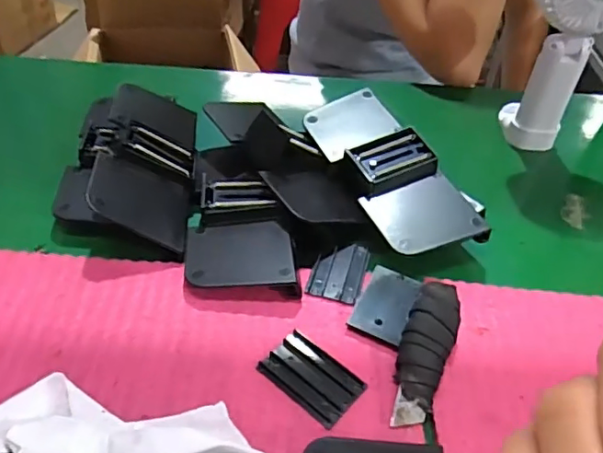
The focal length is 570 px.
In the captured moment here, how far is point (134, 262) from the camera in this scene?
38.5cm

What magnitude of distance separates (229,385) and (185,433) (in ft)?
0.130

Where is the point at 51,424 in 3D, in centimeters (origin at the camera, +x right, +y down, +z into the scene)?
(-12.6, 10.0, 28.7)

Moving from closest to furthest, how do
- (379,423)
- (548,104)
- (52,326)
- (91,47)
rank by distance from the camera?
(379,423)
(52,326)
(548,104)
(91,47)

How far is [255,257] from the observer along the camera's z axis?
377mm

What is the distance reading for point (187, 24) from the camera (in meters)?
1.160

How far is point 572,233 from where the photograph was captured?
0.438 metres

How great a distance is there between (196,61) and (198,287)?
949 mm

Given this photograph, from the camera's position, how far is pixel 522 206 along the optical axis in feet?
1.538

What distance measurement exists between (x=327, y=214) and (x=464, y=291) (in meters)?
0.106

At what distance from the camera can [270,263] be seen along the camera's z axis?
14.63 inches

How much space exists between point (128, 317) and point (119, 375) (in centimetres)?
4.1

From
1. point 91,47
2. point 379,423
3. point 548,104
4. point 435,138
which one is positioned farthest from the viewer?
point 91,47

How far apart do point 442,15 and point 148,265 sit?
38.5 cm

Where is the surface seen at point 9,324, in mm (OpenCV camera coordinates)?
(-176, 59, 341)

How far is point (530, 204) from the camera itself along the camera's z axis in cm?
47.0

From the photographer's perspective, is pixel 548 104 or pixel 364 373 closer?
pixel 364 373

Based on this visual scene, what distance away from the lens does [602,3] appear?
1.399ft

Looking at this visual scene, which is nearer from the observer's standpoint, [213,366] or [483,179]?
[213,366]

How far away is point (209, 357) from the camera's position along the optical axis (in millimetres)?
335

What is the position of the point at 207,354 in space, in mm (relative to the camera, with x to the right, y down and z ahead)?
(-56, 76, 336)

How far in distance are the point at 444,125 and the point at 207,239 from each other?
0.290 metres

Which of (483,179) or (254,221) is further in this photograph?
(483,179)
